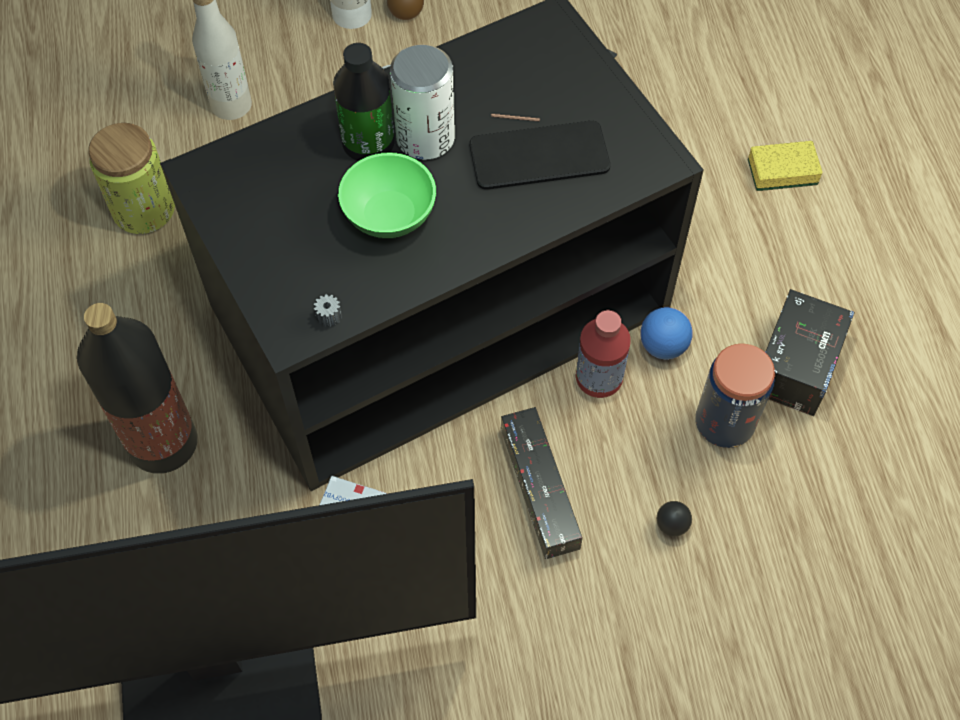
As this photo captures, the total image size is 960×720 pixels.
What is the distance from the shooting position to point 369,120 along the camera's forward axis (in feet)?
4.580

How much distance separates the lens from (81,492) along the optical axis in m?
1.600

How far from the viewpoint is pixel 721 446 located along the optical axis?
162.0 centimetres

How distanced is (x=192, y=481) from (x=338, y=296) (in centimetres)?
38.0

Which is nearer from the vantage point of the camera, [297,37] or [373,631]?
[373,631]

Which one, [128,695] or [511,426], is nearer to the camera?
[128,695]

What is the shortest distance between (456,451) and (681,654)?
36.8cm

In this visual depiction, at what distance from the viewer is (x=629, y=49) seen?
194.4 cm

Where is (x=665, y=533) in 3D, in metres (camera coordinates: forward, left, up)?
(1.552, -0.222, -0.208)

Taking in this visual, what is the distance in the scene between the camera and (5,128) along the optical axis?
1.874 metres

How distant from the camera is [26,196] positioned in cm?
181.6

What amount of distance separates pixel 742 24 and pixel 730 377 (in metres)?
0.704

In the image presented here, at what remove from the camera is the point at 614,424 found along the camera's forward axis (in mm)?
1644

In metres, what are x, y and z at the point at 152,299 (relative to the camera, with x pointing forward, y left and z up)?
(1.734, 0.438, 0.081)

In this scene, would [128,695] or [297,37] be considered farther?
[297,37]

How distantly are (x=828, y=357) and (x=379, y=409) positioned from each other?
564mm

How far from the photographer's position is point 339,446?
1615mm

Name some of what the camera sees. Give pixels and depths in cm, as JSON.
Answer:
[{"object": "ball", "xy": [666, 333], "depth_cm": 163.6}, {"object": "jar", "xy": [131, 178], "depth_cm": 167.6}]
